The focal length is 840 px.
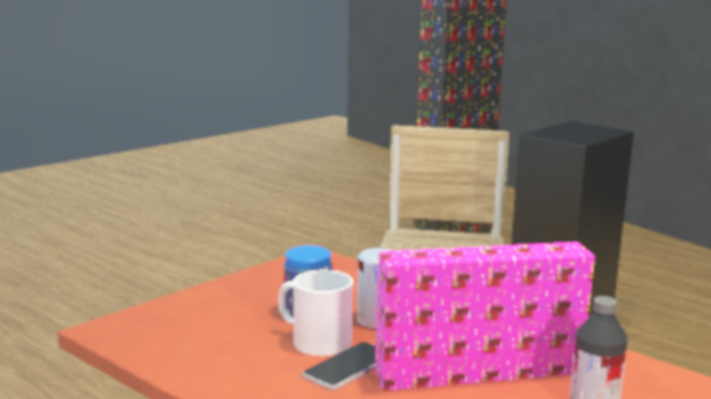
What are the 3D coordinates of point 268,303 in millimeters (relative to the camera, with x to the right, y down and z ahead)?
(-149, 185, 1491)

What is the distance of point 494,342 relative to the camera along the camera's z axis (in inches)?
47.40

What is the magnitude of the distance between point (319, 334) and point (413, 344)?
17.4cm

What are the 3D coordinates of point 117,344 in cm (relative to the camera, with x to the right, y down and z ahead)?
(-36.5, 22.5, 134.0)

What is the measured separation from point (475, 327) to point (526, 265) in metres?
0.115

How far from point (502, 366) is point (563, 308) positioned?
12.2cm

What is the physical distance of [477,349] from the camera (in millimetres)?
1203

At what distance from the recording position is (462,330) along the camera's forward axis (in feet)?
3.905

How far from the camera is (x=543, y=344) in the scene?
1218 millimetres

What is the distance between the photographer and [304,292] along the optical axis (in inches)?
50.48

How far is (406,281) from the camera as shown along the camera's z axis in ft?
3.789

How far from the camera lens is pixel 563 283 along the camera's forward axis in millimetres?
1195

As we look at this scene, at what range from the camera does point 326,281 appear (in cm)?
136.1

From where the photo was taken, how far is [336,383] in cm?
120.3

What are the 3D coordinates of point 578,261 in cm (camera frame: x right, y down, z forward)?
(32.2, 9.2, 118.9)
